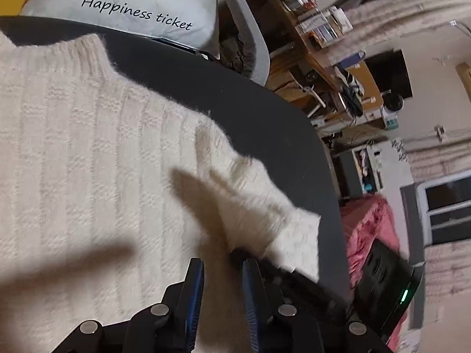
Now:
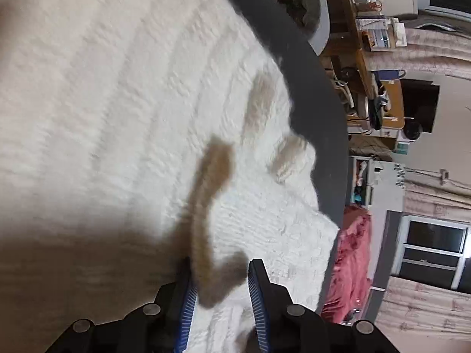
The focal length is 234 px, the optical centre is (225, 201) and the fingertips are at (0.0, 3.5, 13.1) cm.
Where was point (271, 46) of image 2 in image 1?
[199, 108]
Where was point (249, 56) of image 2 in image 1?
[186, 121]
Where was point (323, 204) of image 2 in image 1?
[295, 200]
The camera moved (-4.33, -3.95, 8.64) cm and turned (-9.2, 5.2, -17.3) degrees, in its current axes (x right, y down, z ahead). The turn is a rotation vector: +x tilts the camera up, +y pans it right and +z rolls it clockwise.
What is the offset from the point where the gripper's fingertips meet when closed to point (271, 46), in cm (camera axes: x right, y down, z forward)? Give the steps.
In image 1: (199, 108)
Lens distortion: too large to triangulate
Depth ≈ 16.7 cm
Right of the camera ≈ 4.0 cm
Down from the camera ≈ -13.4 cm
From the fingertips = (right, down, depth) - fingertips = (4.0, -13.4, 16.7) - (0.0, 3.5, 13.1) = (4.0, -16.9, 3.6) cm
Between the fingers? no
